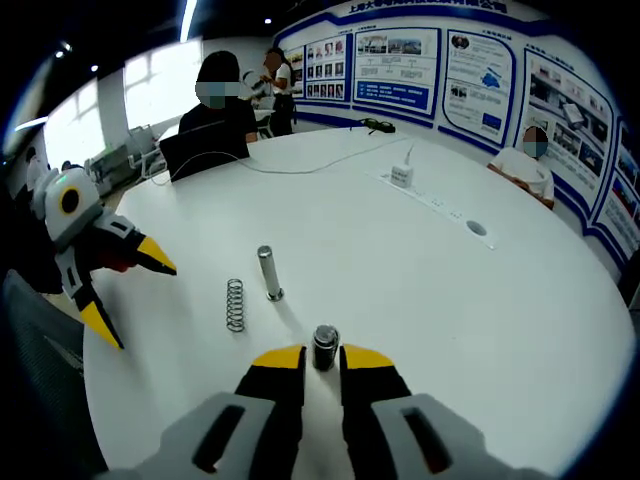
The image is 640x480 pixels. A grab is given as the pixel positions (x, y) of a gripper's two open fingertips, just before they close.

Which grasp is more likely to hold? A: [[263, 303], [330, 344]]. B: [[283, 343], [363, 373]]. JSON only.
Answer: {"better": "B", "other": "finger_hits_object"}

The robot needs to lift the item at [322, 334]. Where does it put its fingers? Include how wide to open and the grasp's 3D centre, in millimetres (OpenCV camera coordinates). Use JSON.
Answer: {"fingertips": [[288, 331], [366, 371]], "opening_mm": 60, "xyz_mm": [1, 69, 127]}

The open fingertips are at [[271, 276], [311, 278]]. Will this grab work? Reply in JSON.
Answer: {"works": false, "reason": "finger_hits_object"}

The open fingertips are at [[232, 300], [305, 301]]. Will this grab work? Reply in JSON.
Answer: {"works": false, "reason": "misses"}

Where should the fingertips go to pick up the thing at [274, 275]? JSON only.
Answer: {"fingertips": [[264, 298], [277, 257]]}

